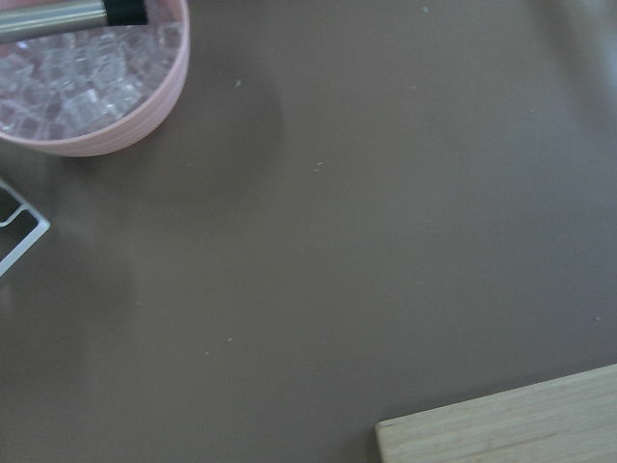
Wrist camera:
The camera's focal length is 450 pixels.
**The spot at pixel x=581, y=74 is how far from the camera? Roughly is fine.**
Relative to the camera, the spot at pixel x=581, y=74 sits at a depth of 47 centimetres.

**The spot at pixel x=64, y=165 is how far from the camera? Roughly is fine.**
Relative to the camera, the spot at pixel x=64, y=165 sits at a depth of 44 centimetres.

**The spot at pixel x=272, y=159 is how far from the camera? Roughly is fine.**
Relative to the camera, the spot at pixel x=272, y=159 sits at a depth of 44 centimetres.

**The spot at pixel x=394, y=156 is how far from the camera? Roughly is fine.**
Relative to the camera, the spot at pixel x=394, y=156 sits at a depth of 44 centimetres.

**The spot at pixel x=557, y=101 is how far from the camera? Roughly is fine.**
Relative to the camera, the spot at pixel x=557, y=101 sits at a depth of 46 centimetres.

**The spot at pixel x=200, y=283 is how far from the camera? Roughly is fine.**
Relative to the camera, the spot at pixel x=200, y=283 sits at a depth of 41 centimetres.

